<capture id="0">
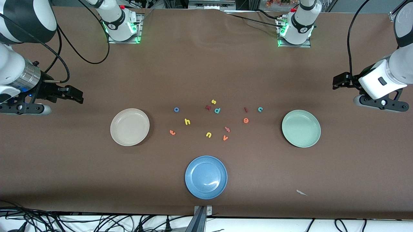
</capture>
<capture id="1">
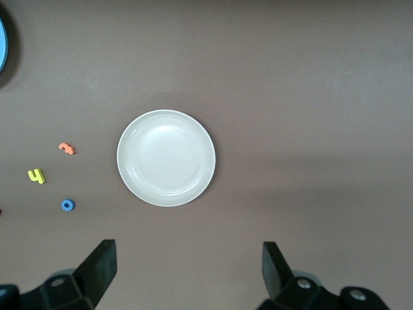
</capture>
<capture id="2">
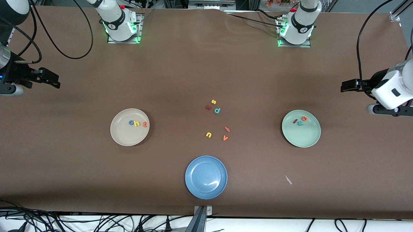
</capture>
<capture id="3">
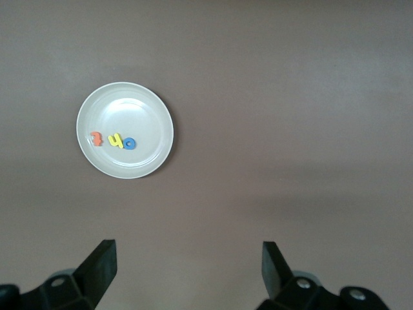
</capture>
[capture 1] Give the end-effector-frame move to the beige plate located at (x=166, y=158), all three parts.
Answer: Left: 7.4 centimetres; up: 1.2 centimetres; forward: 36.5 centimetres.
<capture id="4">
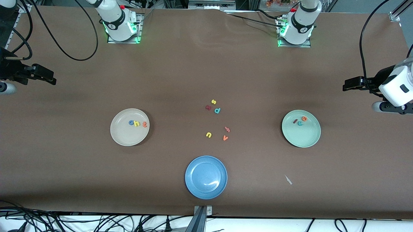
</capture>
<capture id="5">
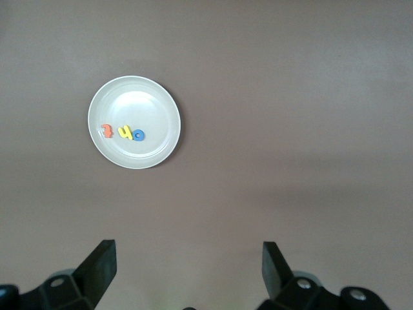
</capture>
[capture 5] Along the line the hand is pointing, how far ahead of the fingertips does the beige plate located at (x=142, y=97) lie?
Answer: 39.6 centimetres.
